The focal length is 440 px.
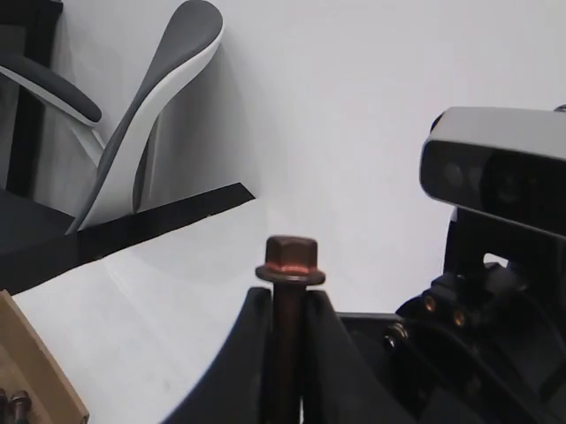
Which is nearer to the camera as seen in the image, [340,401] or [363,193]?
[340,401]

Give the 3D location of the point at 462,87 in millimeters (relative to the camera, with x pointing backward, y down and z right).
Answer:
(-492, -118, 200)

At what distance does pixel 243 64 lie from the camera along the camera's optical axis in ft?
2.24

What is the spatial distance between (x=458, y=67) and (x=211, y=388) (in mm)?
492

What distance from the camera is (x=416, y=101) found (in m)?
0.53

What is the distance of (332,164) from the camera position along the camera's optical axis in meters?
0.62

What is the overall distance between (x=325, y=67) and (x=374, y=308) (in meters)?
0.34

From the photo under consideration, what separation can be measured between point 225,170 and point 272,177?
10.4 cm

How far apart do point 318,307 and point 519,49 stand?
44.6 centimetres

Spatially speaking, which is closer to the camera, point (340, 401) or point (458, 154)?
point (340, 401)

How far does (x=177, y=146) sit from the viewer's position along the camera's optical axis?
0.81 m

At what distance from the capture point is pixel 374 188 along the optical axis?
59.4 centimetres

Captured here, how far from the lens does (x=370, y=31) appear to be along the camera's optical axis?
1.775ft

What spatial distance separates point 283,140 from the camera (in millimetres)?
666

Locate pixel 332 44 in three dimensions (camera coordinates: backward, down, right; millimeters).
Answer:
(-579, -197, 64)

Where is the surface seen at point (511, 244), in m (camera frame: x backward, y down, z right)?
(-0.163, 0.019, 0.084)

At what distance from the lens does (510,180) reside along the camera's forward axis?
0.487 feet

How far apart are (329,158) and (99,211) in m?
0.32

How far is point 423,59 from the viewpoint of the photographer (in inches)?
20.08

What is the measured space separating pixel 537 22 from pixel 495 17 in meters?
0.04

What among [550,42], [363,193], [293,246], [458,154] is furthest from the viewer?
[363,193]

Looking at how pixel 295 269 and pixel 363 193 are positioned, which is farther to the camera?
pixel 363 193

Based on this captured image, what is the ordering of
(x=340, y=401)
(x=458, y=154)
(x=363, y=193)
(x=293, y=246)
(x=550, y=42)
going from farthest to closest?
(x=363, y=193), (x=550, y=42), (x=458, y=154), (x=293, y=246), (x=340, y=401)
